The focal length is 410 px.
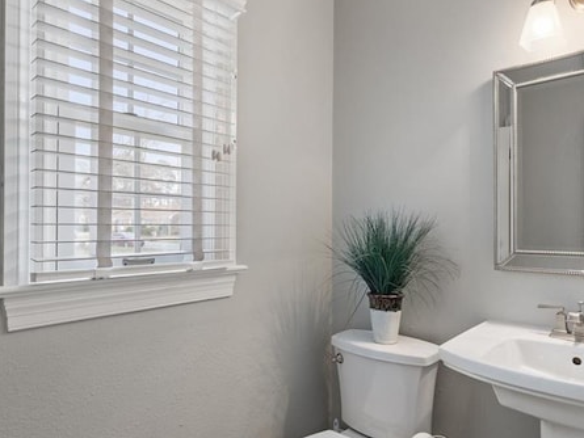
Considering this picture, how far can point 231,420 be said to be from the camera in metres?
1.53

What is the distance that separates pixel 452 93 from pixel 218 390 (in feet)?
4.72

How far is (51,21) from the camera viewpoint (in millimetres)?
1149

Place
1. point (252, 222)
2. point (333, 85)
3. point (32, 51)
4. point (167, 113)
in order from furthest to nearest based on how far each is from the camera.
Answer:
point (333, 85) → point (252, 222) → point (167, 113) → point (32, 51)

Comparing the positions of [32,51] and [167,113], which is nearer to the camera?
[32,51]

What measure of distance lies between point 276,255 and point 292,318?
294 millimetres

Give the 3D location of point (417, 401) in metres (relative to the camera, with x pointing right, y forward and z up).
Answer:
(0.46, 1.42, -0.66)

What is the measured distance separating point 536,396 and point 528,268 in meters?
0.53

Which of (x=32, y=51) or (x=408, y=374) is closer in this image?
(x=32, y=51)

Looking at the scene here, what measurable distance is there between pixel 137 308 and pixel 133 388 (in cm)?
24

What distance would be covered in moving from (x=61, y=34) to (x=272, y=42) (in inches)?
32.4

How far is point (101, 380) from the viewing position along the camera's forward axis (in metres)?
1.21

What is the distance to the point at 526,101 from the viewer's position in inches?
54.1

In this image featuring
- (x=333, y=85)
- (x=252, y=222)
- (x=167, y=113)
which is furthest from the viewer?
(x=333, y=85)

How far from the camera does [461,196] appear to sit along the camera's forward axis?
1.55 metres

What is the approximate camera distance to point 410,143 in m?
1.70

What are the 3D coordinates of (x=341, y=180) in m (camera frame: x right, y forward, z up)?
(0.25, 1.95, 0.19)

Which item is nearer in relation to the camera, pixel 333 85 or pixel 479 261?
pixel 479 261

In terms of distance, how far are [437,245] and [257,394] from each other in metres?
0.94

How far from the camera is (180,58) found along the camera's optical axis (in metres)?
1.42

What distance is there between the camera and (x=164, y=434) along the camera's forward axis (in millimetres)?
1340

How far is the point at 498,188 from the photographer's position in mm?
1431

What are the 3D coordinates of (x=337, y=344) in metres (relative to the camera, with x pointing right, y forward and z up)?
(0.19, 1.62, -0.51)
